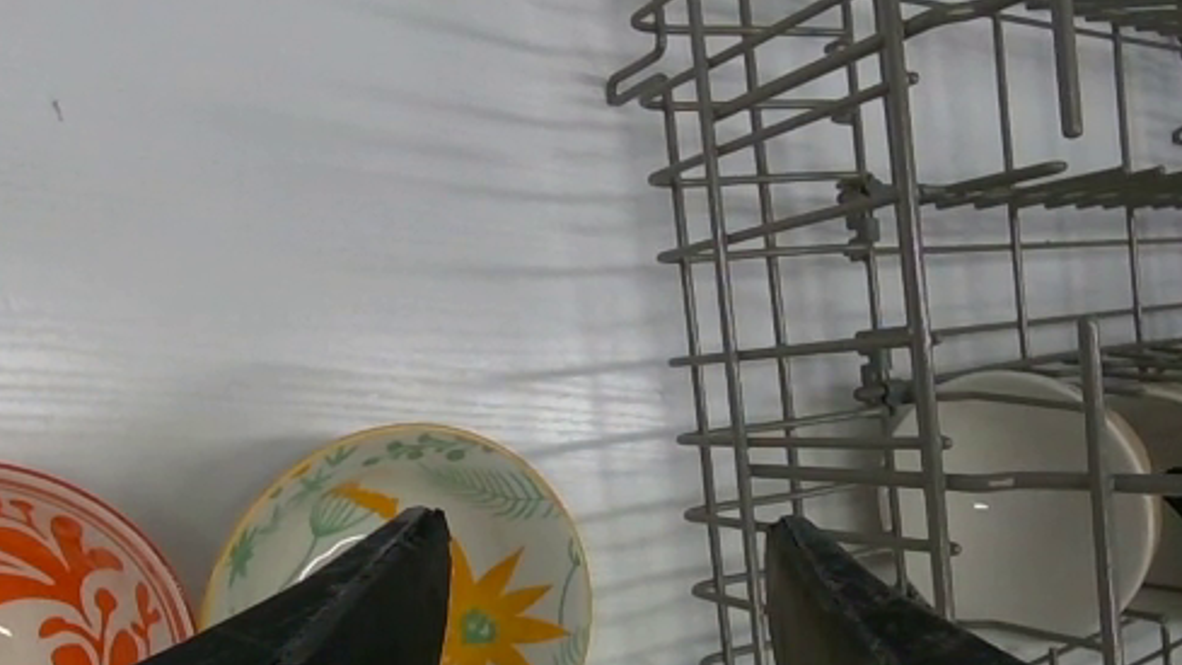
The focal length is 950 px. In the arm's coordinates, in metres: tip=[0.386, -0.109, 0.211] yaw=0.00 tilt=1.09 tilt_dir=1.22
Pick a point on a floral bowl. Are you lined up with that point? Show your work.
Floral bowl: pixel (520, 617)
Going straight down, the gripper lands at: (320, 521)
Error right in the image ≈ 0.066 m
Error up in the image ≈ -0.033 m
Image right, in the arm's axes = (cos(yaw), sin(yaw)) = (cos(0.00), sin(0.00)) = (1.000, 0.000)
Image up, in the arm's axes = (-sin(yaw), cos(yaw)) = (0.000, 1.000)
Move = error right × image right + error up × image up = 0.066 × (1.000, 0.000) + (-0.033) × (0.000, 1.000) = (0.066, -0.033) m
Goal = tip + move = (0.386, -0.109) + (0.066, -0.033) = (0.452, -0.142) m
Distance to move = √(0.066² + (-0.033)²) = 0.074 m
Lined up (within 0.02 m)? 0.074 ≥ 0.02, so no
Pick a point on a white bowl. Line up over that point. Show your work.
White bowl: pixel (1023, 569)
Going straight down, the gripper lands at: (320, 521)
Error right in the image ≈ 0.275 m
Error up in the image ≈ -0.023 m
Image right, in the arm's axes = (cos(yaw), sin(yaw)) = (cos(0.00), sin(0.00)) = (1.000, 0.000)
Image up, in the arm's axes = (-sin(yaw), cos(yaw)) = (0.000, 1.000)
Move = error right × image right + error up × image up = 0.275 × (1.000, 0.000) + (-0.023) × (0.000, 1.000) = (0.275, -0.023) m
Goal = tip + move = (0.386, -0.109) + (0.275, -0.023) = (0.661, -0.132) m
Distance to move = √(0.275² + (-0.023)²) = 0.276 m
Lined up before the move (within 0.02 m)? 0.276 ≥ 0.02, so no
